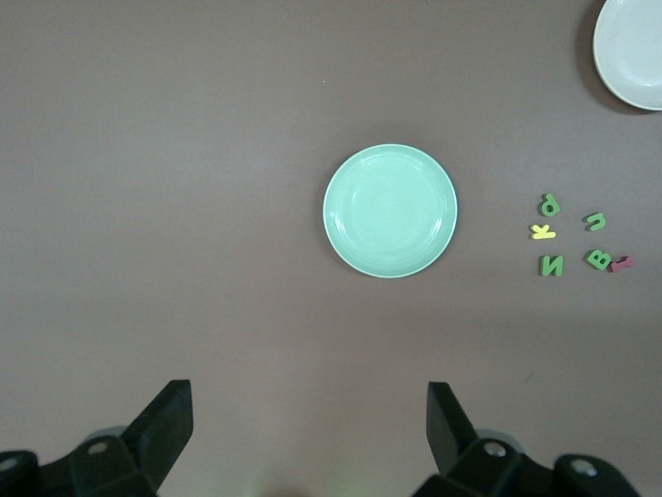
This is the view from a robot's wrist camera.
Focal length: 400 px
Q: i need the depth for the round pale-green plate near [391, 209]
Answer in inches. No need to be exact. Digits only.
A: 24
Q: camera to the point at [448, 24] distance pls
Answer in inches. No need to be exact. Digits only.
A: 23
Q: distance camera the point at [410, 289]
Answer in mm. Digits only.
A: 639
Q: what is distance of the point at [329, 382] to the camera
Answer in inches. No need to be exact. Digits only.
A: 26
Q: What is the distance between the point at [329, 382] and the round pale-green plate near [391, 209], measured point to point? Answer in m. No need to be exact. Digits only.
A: 0.30
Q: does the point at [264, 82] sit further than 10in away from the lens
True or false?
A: true
